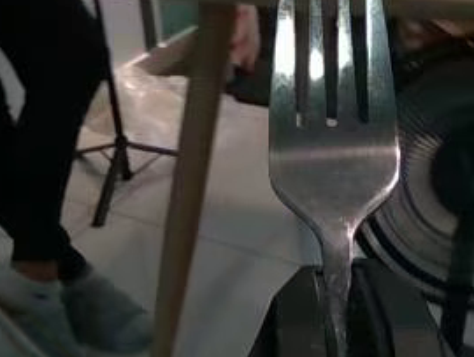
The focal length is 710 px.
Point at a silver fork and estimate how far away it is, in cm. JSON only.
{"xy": [334, 166], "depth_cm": 12.0}
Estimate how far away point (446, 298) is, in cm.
84.3
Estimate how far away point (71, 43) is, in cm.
107.7
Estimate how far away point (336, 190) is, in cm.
11.7
